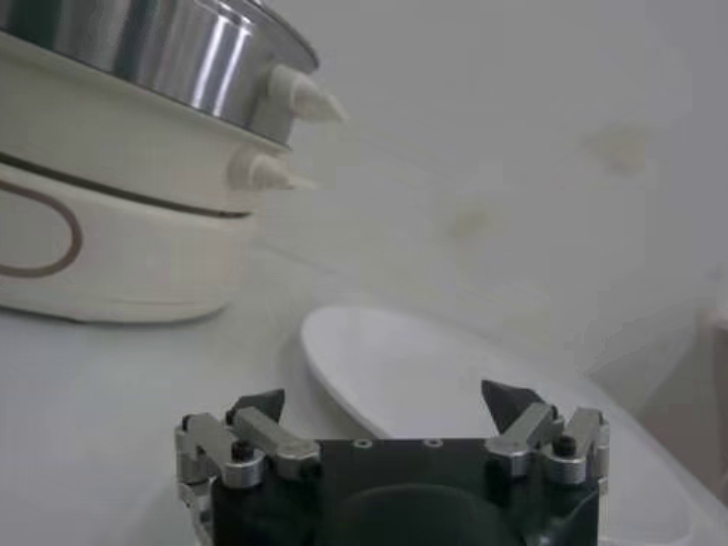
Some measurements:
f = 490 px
Question: Can you tell how far the spot at <137, 34> is from the camera?
Answer: 254 millimeters

Question: Can you tell how far the spot at <650, 83> is from the camera?
Answer: 660 millimeters

Question: Can you tell how far the spot at <479, 236> is from the camera?
Answer: 700 millimeters

Question: Can you tell how far the spot at <200, 390> is from the camera?
Answer: 287 millimeters

Question: Can you tell how far the spot at <51, 433> is from the camera?
Answer: 211 millimeters

